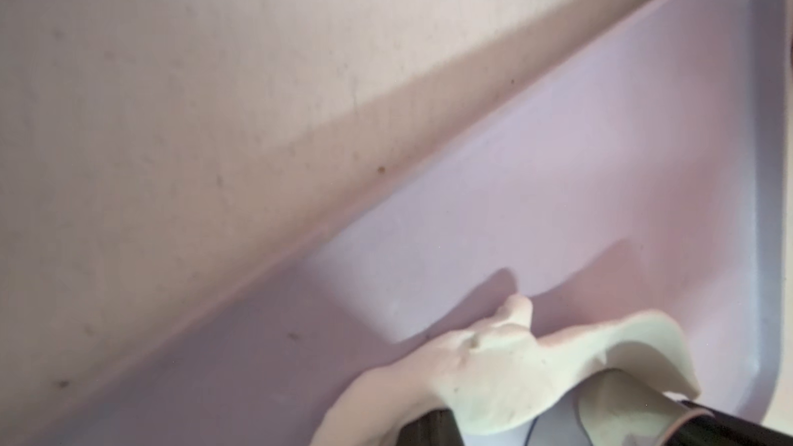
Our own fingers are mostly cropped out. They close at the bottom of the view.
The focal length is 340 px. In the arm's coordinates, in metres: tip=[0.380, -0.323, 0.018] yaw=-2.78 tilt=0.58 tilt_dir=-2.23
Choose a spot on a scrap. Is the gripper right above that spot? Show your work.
Scrap: pixel (490, 375)
Spot straight below the gripper: (420, 417)
Offset right in the picture ≈ 0.020 m
Offset up in the picture ≈ 0.011 m
Picture right, in the arm's axes = (cos(yaw), sin(yaw)) = (cos(-2.78), sin(-2.78)) = (-0.935, -0.354)
Picture up, in the arm's axes = (-sin(yaw), cos(yaw)) = (0.354, -0.935)
Move = offset right · picture right + offset up · picture up = 0.020 · (-0.935, -0.354) + 0.011 · (0.354, -0.935) = (-0.015, -0.017) m
Target = tip + move = (0.380, -0.323) + (-0.015, -0.017) = (0.365, -0.340) m
Distance to move = √((-0.015)² + (-0.017)²) = 0.023 m
Lined up (within 0.02 m)? 0.023 ≥ 0.02, so no
